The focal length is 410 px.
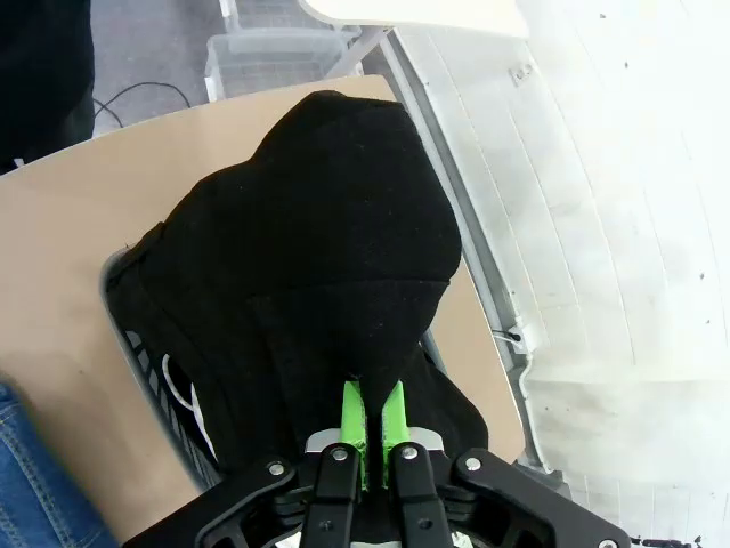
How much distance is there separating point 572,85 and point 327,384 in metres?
1.450

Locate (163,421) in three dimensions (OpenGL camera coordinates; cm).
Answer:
(-13.1, -9.5, -23.7)

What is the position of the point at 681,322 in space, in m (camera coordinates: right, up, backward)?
(1.102, -0.160, -1.122)

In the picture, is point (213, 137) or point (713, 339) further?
point (713, 339)

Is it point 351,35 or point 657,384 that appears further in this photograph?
point 351,35

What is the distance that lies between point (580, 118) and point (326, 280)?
1.420m

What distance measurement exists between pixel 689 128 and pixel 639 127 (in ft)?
0.585

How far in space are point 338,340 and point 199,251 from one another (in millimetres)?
74

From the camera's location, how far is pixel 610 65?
3.419ft

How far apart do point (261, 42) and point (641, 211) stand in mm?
1422

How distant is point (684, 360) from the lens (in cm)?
113.2

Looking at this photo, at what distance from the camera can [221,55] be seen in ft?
4.026

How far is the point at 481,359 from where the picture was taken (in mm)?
545

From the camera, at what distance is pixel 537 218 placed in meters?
1.503

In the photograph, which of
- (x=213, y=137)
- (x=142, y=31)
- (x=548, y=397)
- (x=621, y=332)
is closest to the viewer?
(x=213, y=137)

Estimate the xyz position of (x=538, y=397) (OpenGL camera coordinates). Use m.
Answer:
(0.802, -0.555, -1.714)

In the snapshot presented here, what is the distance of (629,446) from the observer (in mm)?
1372

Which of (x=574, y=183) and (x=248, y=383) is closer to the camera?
(x=248, y=383)

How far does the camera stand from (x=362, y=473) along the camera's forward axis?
0.351ft

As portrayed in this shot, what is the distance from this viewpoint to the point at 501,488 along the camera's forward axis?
8.9cm

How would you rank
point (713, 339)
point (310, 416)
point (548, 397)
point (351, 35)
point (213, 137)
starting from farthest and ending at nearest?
point (548, 397) → point (351, 35) → point (713, 339) → point (213, 137) → point (310, 416)

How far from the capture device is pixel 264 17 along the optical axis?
4.309ft

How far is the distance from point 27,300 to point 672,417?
1.797 m
